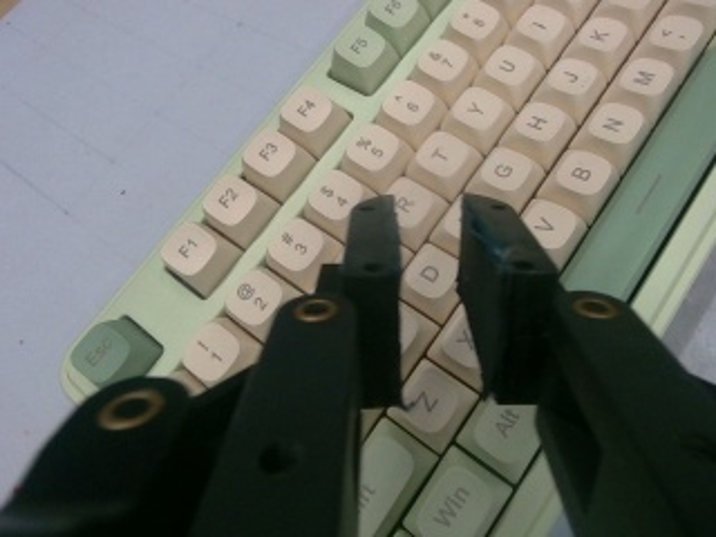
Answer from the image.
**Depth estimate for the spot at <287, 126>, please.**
About 157 millimeters

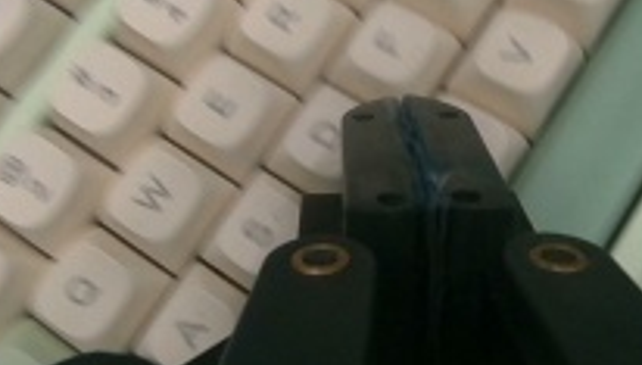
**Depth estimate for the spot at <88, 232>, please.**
About 115 millimeters

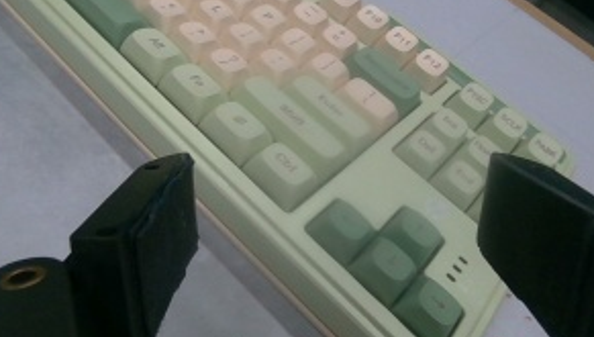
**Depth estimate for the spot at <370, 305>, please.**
About 138 millimeters

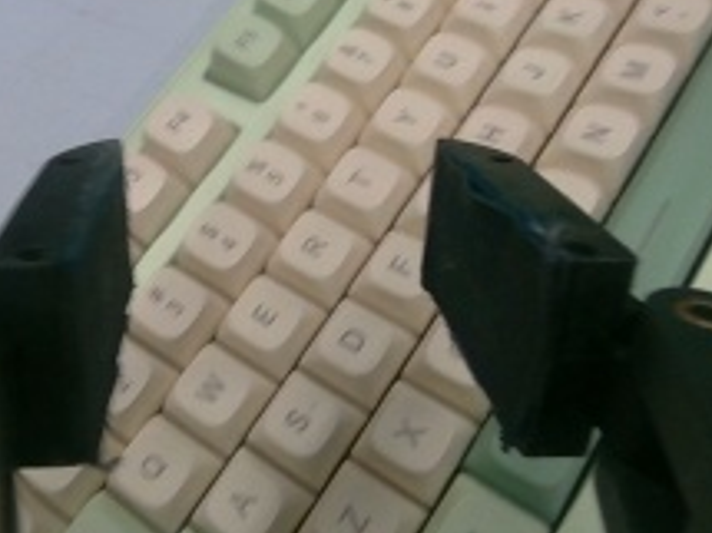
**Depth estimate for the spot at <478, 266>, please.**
About 97 millimeters

